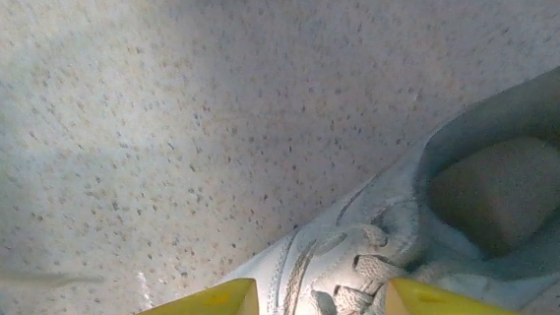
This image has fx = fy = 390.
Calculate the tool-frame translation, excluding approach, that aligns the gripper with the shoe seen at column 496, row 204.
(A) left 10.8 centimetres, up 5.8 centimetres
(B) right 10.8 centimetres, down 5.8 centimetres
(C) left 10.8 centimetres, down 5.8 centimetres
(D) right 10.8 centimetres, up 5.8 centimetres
B
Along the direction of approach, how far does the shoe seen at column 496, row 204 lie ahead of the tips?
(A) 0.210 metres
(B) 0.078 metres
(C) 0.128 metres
C
